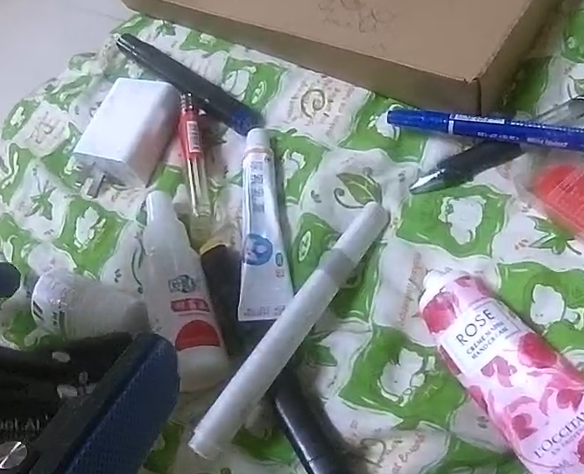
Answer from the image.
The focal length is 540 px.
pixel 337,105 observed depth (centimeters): 26.6
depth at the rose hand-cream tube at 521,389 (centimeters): 16.5
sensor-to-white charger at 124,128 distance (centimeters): 28.1
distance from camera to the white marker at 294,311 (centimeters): 21.1
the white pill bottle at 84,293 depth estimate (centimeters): 23.9
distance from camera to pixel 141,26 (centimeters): 36.6
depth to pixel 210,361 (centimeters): 20.9
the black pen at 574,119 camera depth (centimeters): 21.4
